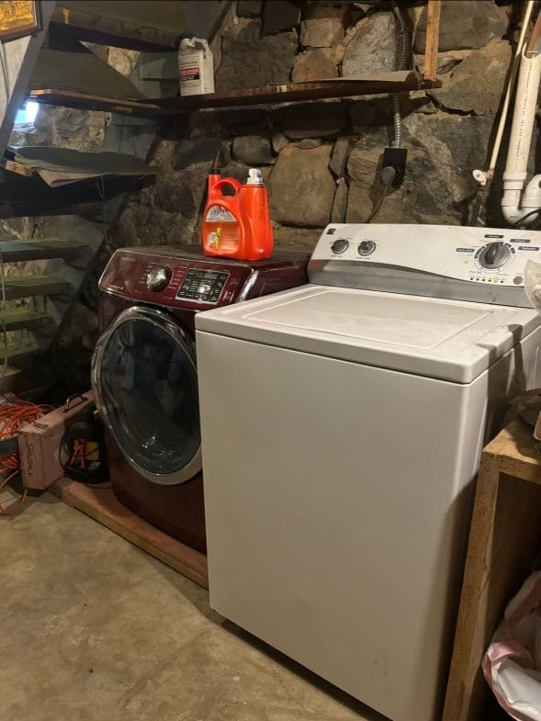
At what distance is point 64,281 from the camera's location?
255 cm

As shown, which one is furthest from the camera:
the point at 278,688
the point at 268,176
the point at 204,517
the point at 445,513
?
the point at 268,176

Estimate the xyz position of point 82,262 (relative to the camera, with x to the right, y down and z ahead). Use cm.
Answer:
(-86, -45, 254)

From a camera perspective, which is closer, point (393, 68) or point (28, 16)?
point (28, 16)

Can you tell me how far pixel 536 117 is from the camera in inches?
58.3

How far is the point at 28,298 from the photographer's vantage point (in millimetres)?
2520

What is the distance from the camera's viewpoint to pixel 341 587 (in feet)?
3.91

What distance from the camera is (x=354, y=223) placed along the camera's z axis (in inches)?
71.3

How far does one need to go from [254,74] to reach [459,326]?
1334mm

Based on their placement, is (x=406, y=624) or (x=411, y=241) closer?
(x=406, y=624)

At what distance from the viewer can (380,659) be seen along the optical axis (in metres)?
1.17

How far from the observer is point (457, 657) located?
42.3 inches

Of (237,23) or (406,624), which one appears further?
(406,624)

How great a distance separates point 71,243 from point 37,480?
1029mm

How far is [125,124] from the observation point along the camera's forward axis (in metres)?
2.24

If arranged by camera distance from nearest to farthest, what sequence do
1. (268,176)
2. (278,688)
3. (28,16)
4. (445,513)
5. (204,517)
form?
(28,16) < (445,513) < (278,688) < (204,517) < (268,176)

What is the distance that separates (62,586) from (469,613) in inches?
47.1

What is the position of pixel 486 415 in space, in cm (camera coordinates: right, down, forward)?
(40, 10, 104)

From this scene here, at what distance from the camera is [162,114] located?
7.23 feet

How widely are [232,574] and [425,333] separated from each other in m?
0.79

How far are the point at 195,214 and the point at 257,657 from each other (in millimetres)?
1639

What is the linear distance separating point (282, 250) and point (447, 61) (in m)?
0.73

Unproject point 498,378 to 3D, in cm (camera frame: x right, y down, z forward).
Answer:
(43, 3, 106)
